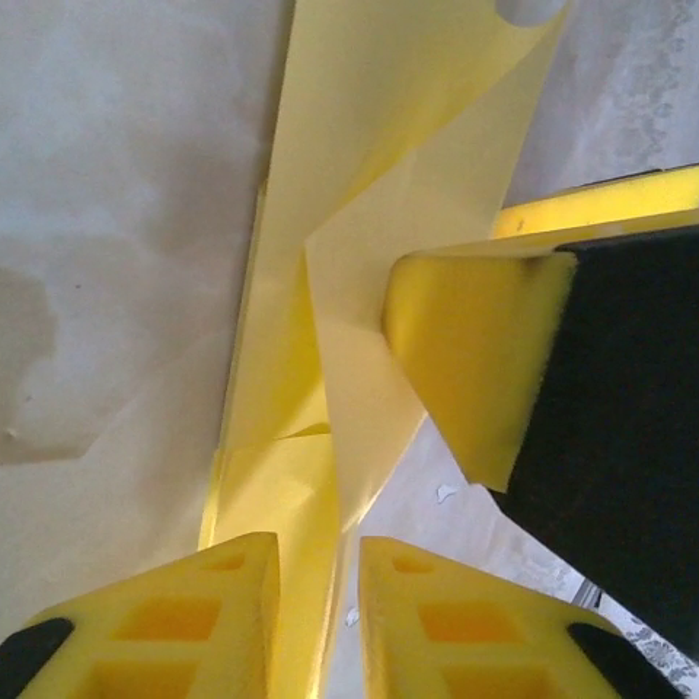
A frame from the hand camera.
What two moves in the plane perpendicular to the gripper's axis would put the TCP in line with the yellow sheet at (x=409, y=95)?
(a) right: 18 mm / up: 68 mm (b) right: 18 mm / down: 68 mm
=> a
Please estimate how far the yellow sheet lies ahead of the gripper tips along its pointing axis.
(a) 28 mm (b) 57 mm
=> b
